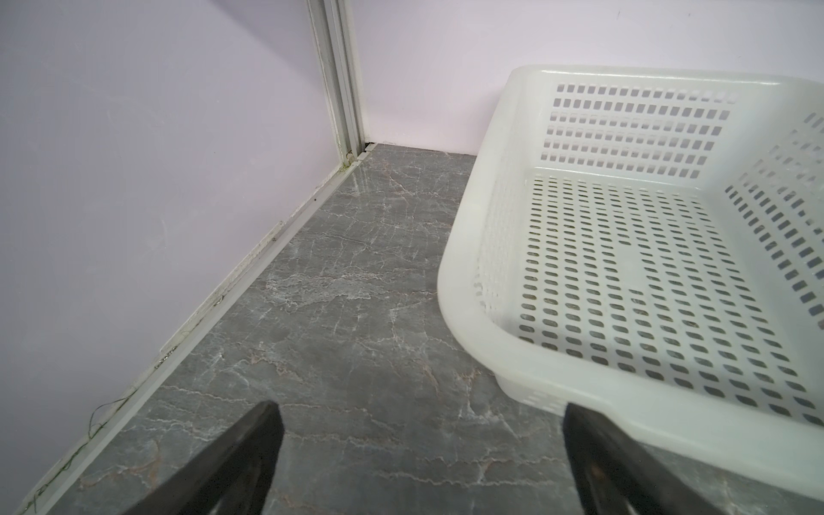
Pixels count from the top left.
Is the white basket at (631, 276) still farther away than 0.25m along the line the tool tip is pointing? Format: JSON
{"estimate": false}
The white basket, left of the hand or right of it? Format: JSON
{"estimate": "right"}
